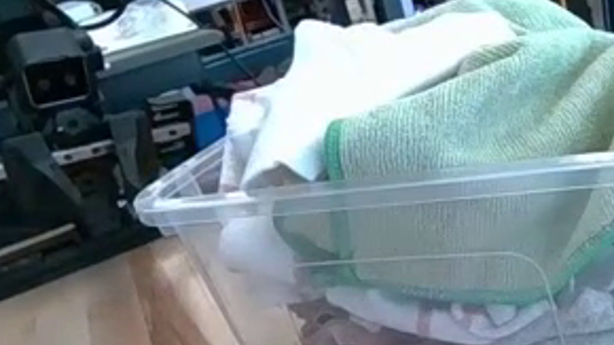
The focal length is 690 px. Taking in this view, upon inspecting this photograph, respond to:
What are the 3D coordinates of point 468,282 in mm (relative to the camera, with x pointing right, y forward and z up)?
(67, 276, -45)

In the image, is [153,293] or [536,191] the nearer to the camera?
[536,191]

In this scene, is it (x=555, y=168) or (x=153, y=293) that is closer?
(x=555, y=168)

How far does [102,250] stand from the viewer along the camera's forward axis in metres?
0.743

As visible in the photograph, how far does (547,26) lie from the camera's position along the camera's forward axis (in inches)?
13.44

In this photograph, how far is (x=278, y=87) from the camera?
1.121 feet

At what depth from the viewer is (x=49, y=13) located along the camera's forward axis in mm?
625

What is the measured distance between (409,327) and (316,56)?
0.458ft

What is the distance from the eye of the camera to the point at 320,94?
0.310 metres

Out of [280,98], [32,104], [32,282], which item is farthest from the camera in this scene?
[32,282]

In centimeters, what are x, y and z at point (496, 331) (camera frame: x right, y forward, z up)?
(8.1, 28.3, -6.8)

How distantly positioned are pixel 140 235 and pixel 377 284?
492 mm

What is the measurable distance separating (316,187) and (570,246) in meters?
0.105

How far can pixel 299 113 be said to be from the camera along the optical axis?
30.3 centimetres

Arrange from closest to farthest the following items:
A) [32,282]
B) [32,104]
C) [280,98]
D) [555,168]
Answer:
[555,168] < [280,98] < [32,104] < [32,282]

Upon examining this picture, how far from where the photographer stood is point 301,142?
29.1cm

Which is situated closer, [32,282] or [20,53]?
[20,53]

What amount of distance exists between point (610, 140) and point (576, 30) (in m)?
0.062

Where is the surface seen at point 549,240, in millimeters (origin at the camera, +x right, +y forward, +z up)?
(92, 250, -25)

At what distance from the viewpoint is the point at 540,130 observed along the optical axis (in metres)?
0.271

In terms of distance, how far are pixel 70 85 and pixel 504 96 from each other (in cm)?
41.8

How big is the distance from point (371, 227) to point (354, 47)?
0.107 meters

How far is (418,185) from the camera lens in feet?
0.852
